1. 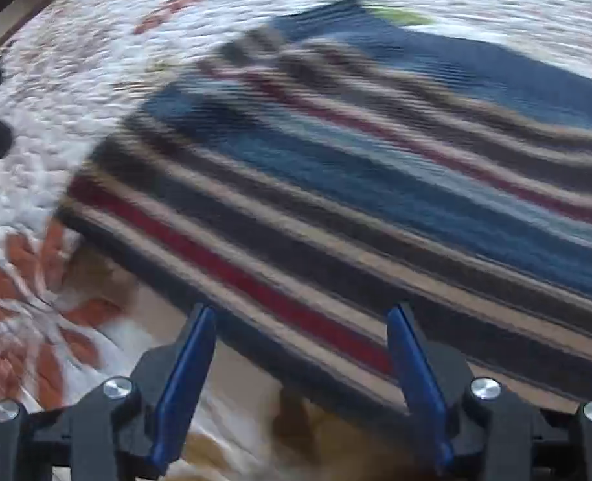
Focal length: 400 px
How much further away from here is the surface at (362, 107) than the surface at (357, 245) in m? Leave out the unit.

0.045

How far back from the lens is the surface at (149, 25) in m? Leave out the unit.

0.409

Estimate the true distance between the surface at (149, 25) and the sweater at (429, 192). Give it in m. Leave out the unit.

0.398

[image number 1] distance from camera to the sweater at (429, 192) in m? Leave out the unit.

0.210

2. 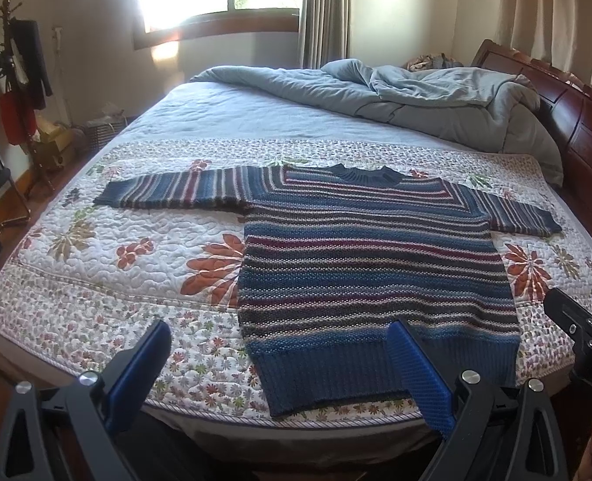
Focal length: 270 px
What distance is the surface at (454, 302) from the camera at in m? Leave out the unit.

0.378

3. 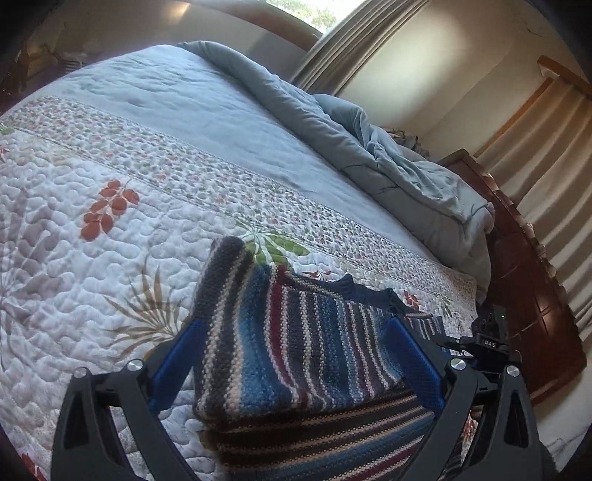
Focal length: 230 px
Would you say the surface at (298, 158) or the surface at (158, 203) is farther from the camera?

surface at (298, 158)

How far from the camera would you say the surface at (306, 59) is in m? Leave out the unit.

1.122

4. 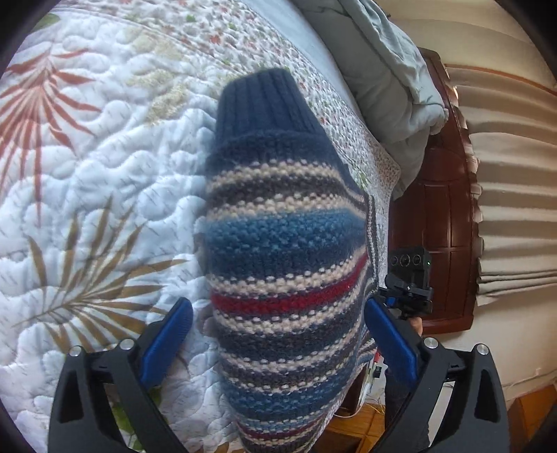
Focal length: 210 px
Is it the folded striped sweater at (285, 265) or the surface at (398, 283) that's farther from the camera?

surface at (398, 283)

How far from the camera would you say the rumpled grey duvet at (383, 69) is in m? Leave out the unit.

0.396

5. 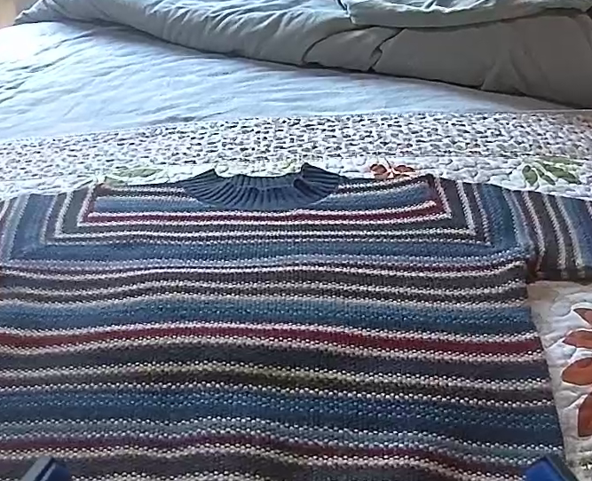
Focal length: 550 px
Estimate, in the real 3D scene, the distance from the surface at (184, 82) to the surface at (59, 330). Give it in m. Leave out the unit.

0.732

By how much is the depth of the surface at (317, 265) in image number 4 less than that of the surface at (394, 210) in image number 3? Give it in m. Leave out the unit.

0.680

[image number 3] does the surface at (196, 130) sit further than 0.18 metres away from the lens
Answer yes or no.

Yes.

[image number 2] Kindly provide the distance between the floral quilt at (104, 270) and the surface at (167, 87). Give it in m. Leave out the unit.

2.121

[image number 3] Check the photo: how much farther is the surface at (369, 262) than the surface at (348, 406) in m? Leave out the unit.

0.274

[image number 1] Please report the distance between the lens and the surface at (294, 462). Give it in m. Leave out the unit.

0.170

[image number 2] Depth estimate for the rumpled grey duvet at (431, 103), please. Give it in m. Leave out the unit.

0.866

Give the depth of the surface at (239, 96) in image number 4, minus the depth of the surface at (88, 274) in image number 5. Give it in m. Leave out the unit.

-0.417

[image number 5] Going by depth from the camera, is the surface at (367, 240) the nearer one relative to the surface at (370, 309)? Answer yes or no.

No.

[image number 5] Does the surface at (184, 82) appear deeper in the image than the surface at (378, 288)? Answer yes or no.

Yes.

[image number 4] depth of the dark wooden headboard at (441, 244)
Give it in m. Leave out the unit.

0.845

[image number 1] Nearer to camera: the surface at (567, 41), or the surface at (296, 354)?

surface at (296, 354)

